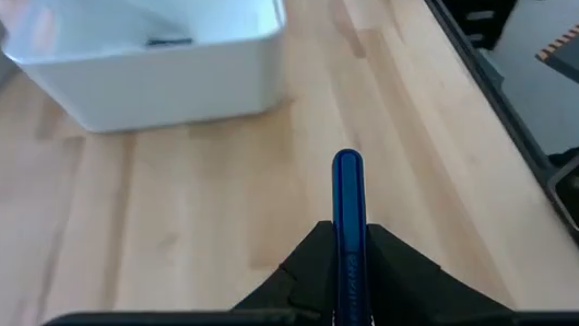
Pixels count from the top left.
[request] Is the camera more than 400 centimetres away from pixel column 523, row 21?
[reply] no
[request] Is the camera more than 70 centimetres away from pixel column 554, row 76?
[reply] yes
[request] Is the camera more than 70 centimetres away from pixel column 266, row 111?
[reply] no
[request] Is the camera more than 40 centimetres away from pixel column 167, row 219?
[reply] no
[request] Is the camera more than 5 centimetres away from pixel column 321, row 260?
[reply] yes
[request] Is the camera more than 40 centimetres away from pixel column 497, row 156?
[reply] no
